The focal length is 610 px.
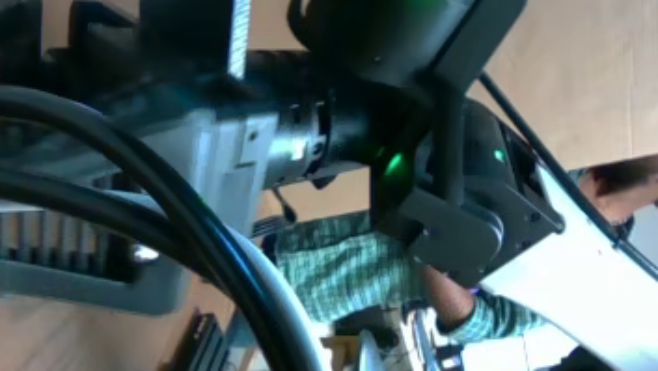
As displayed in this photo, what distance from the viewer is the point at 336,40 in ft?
0.74

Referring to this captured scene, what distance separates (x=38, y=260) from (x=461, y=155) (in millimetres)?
164

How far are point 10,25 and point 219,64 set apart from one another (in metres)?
0.07

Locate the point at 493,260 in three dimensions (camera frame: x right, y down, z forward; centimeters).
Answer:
(7.5, 3.4, 27.3)

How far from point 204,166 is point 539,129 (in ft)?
2.80

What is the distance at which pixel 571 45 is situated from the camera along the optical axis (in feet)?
2.91

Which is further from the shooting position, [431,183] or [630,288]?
[630,288]

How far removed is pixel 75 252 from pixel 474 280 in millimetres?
180

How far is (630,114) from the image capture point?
3.022 ft

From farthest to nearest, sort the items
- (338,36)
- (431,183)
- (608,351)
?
(608,351)
(431,183)
(338,36)

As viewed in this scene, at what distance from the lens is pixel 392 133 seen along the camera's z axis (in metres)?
0.27

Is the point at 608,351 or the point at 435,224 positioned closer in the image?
the point at 435,224

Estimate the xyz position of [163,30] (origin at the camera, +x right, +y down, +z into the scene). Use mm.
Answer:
(-54, -51, 202)

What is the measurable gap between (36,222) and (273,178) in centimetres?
9.0

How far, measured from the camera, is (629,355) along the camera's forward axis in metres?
0.34

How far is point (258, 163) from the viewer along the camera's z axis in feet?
0.69

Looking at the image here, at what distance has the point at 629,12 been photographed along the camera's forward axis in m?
0.86

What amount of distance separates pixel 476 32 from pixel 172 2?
0.357ft

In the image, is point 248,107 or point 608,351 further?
point 608,351

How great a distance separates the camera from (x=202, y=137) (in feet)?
0.56

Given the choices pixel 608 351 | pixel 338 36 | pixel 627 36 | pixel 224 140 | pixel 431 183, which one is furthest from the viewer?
pixel 627 36

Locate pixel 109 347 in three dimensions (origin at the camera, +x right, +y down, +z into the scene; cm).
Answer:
(-19.0, 14.0, 52.2)

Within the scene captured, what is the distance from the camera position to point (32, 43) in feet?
0.68
